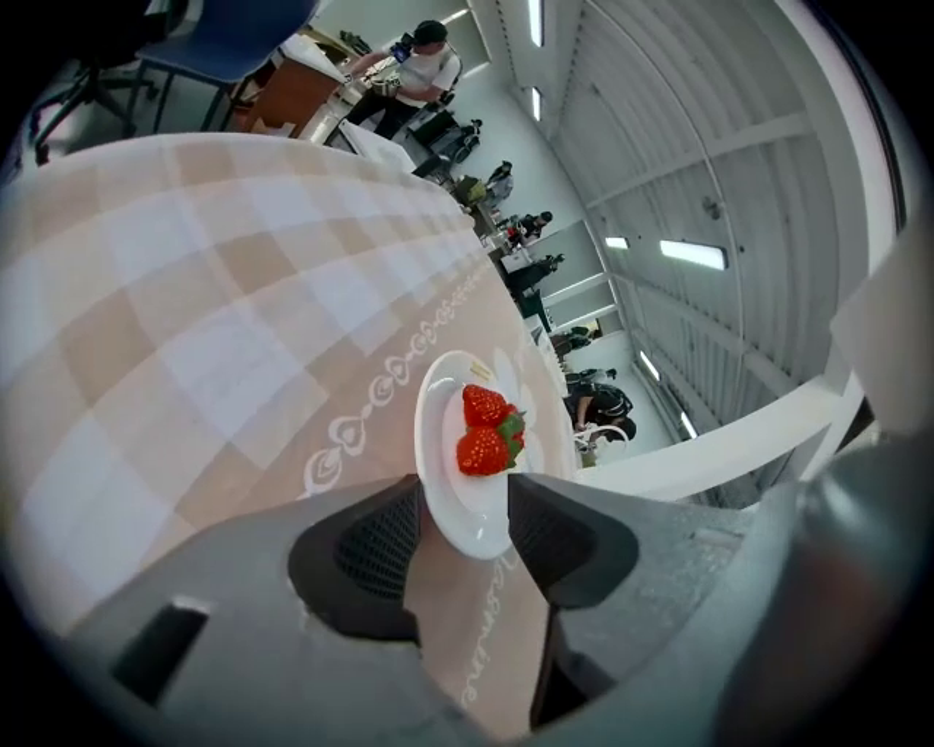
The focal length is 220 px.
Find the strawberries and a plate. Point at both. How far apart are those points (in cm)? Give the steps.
Strawberries: pixel (485, 431), depth ≈ 13.3 cm
Plate: pixel (445, 425), depth ≈ 14.2 cm
Gap in the image plane ≈ 2.5 cm
Depth gap = 14.2 − 13.3 = 0.9 cm
Straight-line distance = √(gap in the image plane² + depth gap²) = √(2.5² + 0.9²) = 2.7 cm
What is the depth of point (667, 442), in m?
3.71
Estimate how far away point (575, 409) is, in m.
2.18
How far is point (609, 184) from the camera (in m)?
2.76
